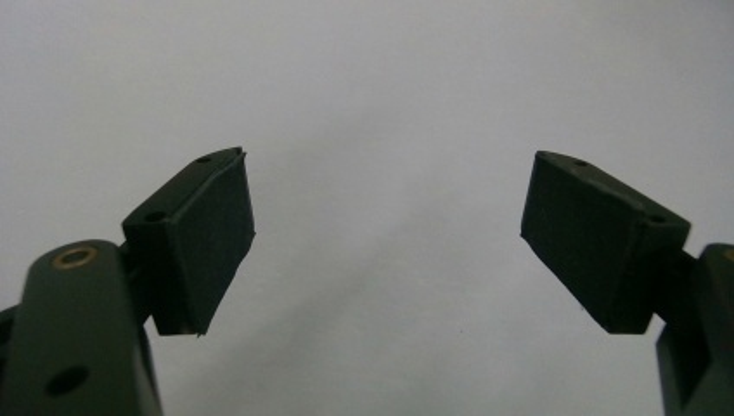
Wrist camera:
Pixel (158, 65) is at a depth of 20.2 centimetres.
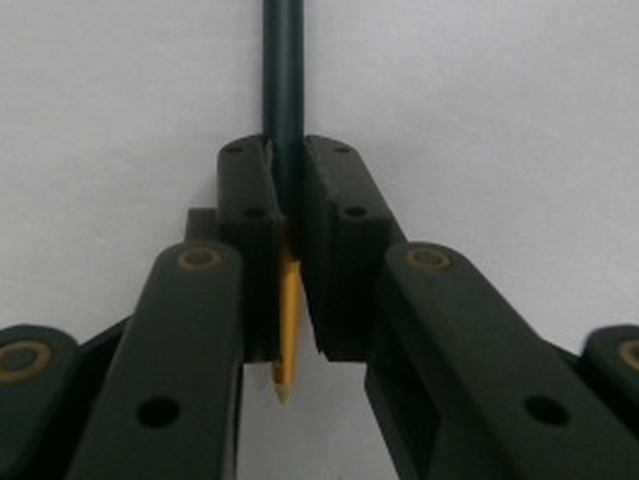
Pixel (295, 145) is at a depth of 10.0 centimetres.
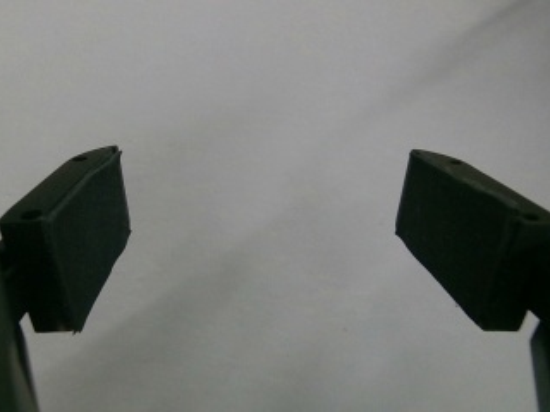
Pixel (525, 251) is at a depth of 7.8 centimetres.
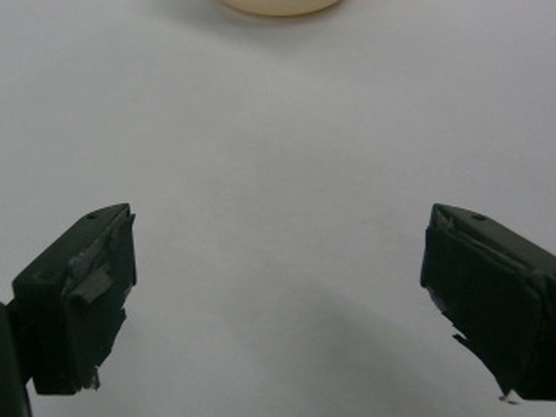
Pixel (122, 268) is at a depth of 9.0 centimetres.
